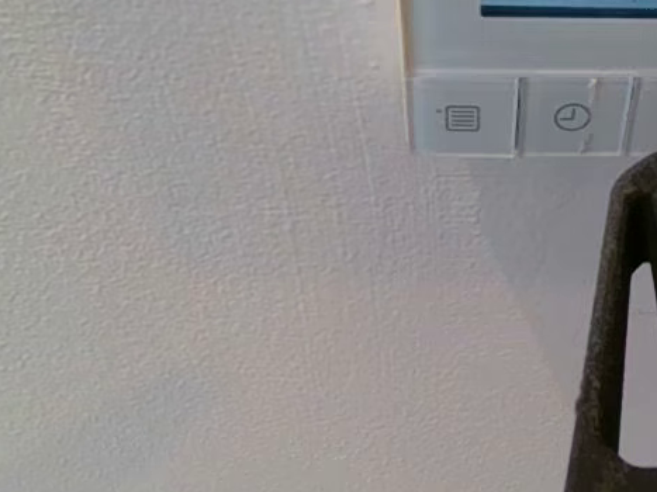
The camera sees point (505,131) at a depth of 12 centimetres.
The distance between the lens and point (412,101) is 12 centimetres.
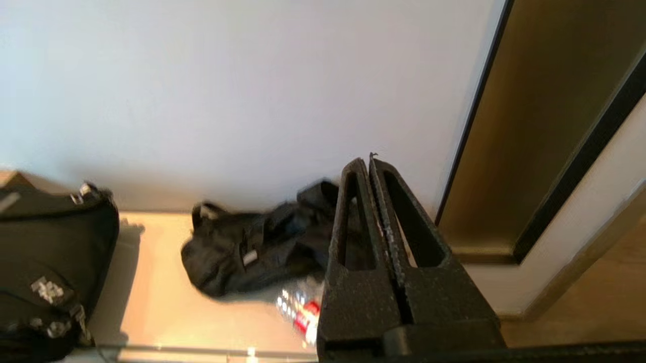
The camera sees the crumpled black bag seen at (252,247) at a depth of 68 centimetres.
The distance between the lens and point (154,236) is 83 centimetres.
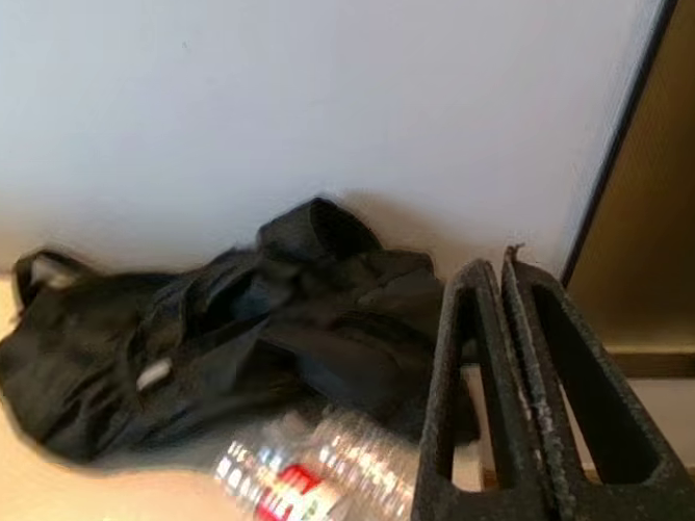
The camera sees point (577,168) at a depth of 65 centimetres.
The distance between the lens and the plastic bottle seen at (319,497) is 57 centimetres.
